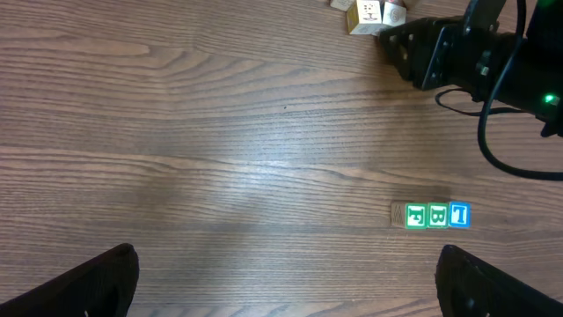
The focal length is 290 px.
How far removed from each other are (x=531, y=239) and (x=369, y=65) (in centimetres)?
34.6

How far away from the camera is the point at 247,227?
1.067 ft

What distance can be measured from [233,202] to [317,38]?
227 millimetres

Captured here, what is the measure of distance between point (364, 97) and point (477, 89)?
0.409 feet

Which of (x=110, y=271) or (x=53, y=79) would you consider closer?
(x=110, y=271)

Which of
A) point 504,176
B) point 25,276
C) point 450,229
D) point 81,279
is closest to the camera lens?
point 81,279

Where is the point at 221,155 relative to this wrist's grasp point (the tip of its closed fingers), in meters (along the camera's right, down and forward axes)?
(-0.068, -0.038, 0.229)

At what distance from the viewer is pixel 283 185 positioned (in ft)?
1.107

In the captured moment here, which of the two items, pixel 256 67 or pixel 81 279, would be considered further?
pixel 256 67

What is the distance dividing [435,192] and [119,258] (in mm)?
392

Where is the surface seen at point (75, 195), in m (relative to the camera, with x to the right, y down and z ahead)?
(-0.213, 0.038, 0.290)

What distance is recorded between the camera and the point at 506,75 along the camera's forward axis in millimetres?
250

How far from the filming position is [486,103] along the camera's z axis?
27.1 cm

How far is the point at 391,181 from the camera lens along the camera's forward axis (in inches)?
14.46

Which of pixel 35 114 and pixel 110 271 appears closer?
pixel 110 271

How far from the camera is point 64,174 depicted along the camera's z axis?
290 millimetres

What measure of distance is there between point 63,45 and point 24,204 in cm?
16.8

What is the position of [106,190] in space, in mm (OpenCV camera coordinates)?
(-185, 33, 297)

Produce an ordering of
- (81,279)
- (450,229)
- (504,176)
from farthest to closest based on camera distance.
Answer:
1. (504,176)
2. (450,229)
3. (81,279)

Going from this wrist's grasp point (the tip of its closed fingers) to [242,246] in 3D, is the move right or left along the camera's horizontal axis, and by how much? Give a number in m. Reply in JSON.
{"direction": "left", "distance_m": 0.044}

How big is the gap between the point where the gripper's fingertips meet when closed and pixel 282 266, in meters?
0.252

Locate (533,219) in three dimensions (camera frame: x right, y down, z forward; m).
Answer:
(0.366, 0.088, 0.412)

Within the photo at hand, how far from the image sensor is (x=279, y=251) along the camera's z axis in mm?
331

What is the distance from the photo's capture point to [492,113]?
402mm

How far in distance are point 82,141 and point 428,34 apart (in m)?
0.370

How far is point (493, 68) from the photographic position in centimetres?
25.6

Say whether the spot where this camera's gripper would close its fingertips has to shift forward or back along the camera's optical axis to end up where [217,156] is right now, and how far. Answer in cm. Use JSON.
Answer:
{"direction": "forward", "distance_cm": 22.8}
